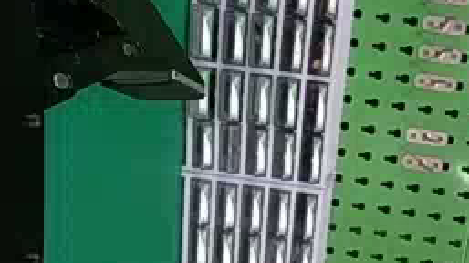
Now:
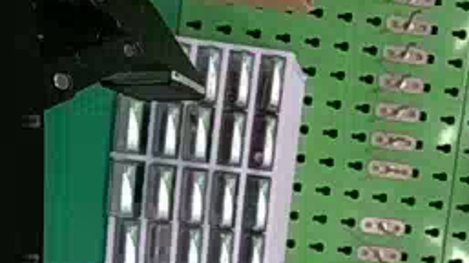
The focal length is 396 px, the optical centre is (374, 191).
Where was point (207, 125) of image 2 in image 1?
[270, 32]
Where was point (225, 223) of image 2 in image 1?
[288, 125]
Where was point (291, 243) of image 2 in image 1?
[341, 152]
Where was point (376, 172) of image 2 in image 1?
[422, 85]
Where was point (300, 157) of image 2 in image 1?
[350, 70]
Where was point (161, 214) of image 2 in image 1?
[232, 116]
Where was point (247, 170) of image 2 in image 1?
[306, 76]
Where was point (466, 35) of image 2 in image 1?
out of view
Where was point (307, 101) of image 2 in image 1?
[357, 14]
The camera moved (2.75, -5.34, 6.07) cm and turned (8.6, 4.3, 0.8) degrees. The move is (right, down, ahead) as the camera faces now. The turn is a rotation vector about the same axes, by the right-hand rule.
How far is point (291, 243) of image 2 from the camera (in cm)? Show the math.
In image 1: (341, 152)
Lens distortion: small
With the camera's turn undone = (341, 152) rotated by (-8.6, -4.3, -0.8) degrees = (311, 212)
Shift in y = 212 - 243 = -31 px
Pixels from centre = 212 - 191 = 21 px
Depth = (focal length * move down - pixels from centre * move ahead) / shift = (396 * (-5.34) - 21 * 6.07) / (-31) = (-2114.64 - 127.47) / (-31) = -2242.11 / (-31) = 72.3 cm
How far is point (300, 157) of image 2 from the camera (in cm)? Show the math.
In image 1: (350, 70)
Lens distortion: small
With the camera's turn undone = (350, 70) rotated by (-8.6, -4.3, -0.8) degrees = (320, 133)
Shift in y = 133 - 157 = -24 px
Pixels from centre = 133 - 191 = -58 px
Depth = (focal length * move down - pixels from centre * move ahead) / shift = (396 * (-5.34) - (-58) * 6.07) / (-24) = (-2114.64 - (-352.06)) / (-24) = -1762.58 / (-24) = 73.4 cm
